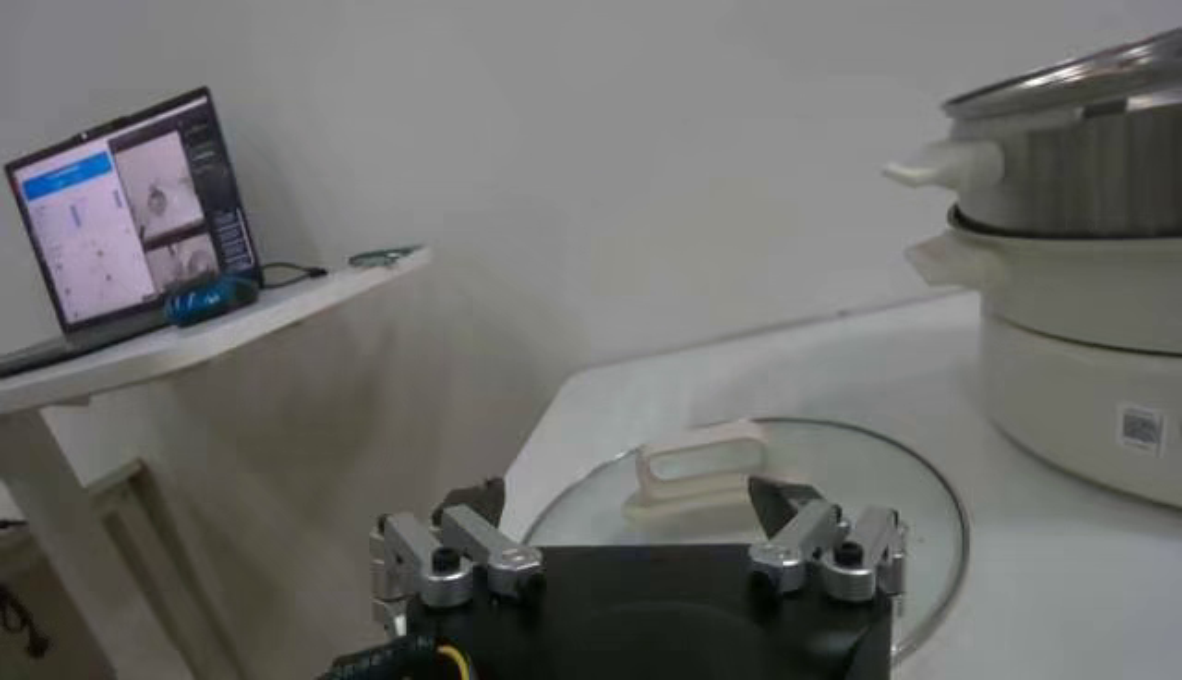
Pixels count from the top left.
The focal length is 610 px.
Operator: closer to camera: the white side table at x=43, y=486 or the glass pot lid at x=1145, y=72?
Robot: The glass pot lid.
